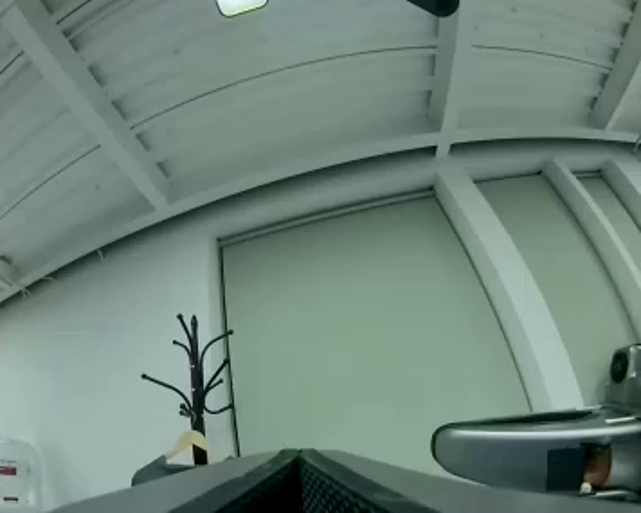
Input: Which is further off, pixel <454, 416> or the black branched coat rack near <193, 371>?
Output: Pixel <454, 416>.
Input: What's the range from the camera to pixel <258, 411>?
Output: 1.25 metres.
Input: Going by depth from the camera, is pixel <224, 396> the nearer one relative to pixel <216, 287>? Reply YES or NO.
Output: YES.
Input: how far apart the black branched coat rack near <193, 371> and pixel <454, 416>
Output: 1.25 metres.
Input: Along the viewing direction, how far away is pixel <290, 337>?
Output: 1.46 metres.
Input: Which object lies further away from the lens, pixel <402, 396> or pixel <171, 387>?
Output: Pixel <402, 396>.
